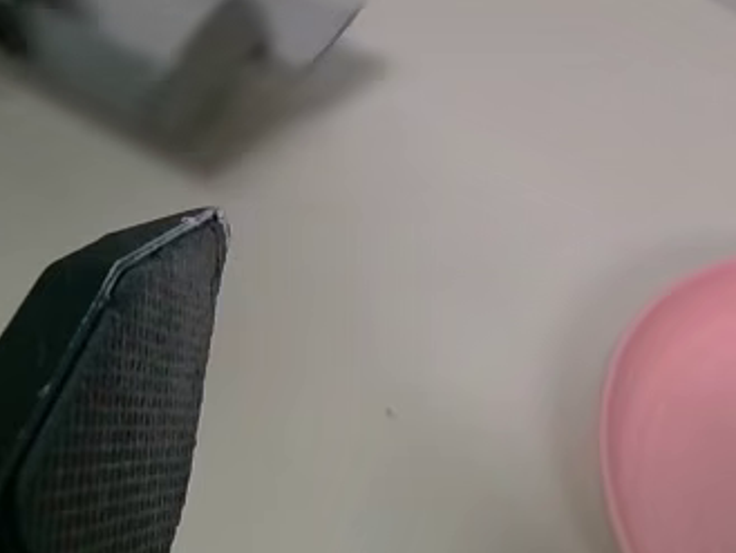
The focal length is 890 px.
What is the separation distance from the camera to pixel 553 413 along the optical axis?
0.262m

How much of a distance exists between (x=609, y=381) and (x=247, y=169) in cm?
15.7

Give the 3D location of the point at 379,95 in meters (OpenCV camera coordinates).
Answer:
(0.005, -0.078, 0.378)

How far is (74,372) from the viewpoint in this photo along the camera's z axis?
67 millimetres

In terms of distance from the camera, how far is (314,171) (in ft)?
1.099

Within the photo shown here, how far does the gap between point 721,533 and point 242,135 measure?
21.9 centimetres

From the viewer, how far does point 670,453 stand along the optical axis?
9.45 inches

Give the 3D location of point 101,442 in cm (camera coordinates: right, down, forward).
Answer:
(-2.0, 1.2, 7.1)

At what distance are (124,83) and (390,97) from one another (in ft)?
0.380

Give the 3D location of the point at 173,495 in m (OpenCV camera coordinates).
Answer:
(-0.018, 0.020, 0.086)

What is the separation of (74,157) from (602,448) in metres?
0.209

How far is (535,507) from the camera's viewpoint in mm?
239

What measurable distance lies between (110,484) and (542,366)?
216 mm

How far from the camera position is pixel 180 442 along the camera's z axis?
89mm

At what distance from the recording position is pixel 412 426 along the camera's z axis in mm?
254

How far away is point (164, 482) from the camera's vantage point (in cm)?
8.4

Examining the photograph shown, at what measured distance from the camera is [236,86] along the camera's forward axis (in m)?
0.338
